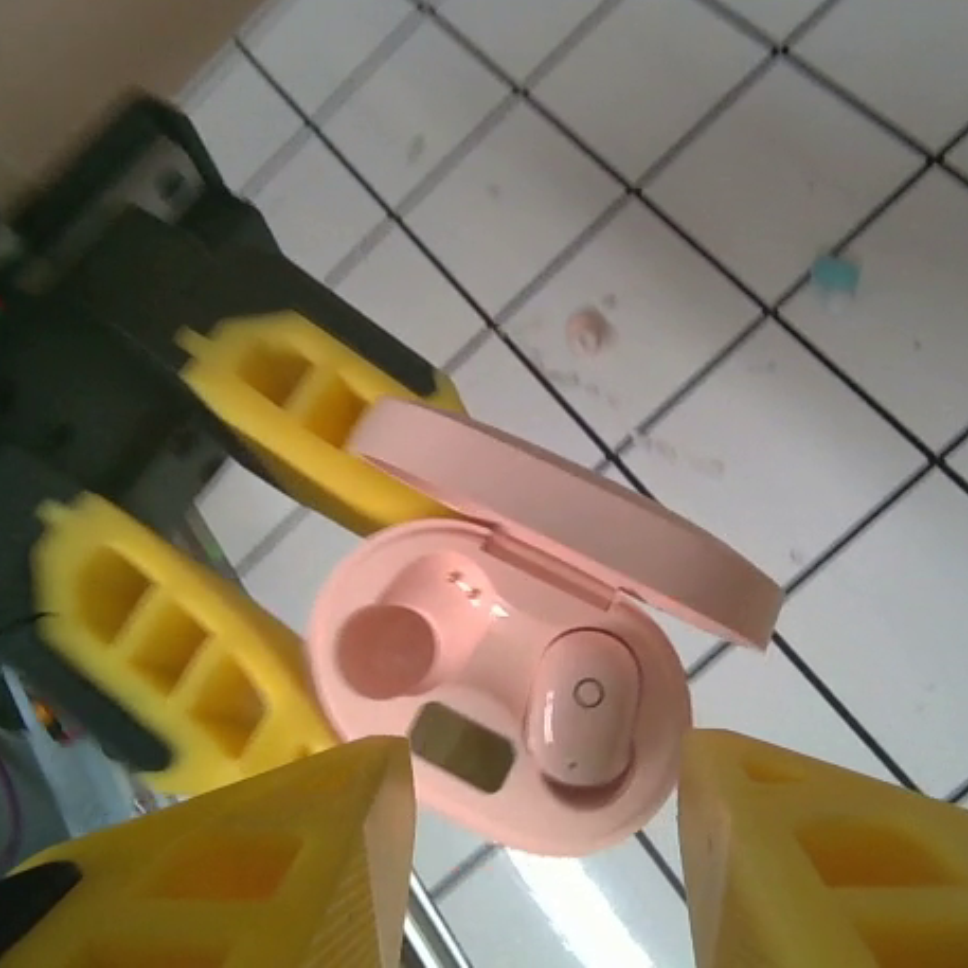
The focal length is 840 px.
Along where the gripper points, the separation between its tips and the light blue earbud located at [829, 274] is 31.5 centimeters.
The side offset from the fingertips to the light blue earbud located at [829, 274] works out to 13.6 centimeters to the right.
